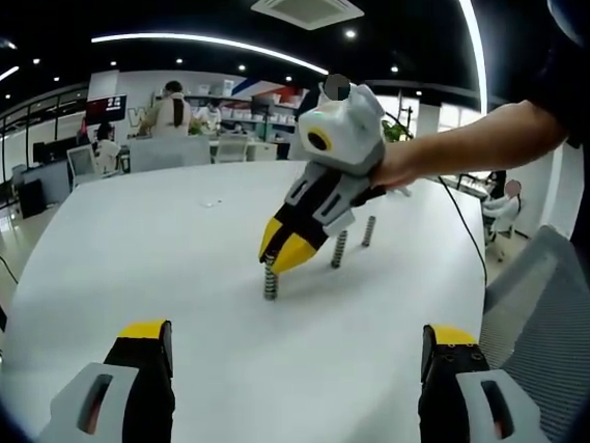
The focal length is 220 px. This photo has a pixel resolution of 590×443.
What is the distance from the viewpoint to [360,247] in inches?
14.97

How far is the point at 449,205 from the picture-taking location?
0.805 m

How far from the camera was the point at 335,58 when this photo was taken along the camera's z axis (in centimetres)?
378.1

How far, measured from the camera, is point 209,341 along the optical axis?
171 millimetres

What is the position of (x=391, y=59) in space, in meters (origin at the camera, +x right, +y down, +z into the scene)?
(1.919, -3.316, 3.245)

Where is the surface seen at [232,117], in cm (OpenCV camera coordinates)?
(-138.6, -228.1, 432.1)

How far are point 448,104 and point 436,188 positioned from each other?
435.4 centimetres

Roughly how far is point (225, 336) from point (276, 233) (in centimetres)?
11.8

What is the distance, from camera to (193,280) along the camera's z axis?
0.249 m

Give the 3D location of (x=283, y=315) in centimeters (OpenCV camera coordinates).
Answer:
(-1.3, 9.9, 21.6)

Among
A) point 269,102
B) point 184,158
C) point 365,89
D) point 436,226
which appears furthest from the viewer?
point 269,102

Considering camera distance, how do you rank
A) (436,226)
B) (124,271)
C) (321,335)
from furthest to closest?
(436,226) > (124,271) > (321,335)

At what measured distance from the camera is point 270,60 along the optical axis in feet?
13.995

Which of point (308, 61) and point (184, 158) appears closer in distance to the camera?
point (184, 158)

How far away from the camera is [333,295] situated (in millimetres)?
255

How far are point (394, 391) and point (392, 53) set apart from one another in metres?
4.837

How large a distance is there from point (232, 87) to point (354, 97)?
17.338 ft

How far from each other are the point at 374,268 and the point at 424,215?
0.427 m

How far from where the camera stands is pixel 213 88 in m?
4.061

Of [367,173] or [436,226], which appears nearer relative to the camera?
[367,173]

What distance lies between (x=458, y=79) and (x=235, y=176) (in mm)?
4946

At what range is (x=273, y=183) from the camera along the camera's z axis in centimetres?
77.3

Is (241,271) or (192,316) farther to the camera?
(241,271)
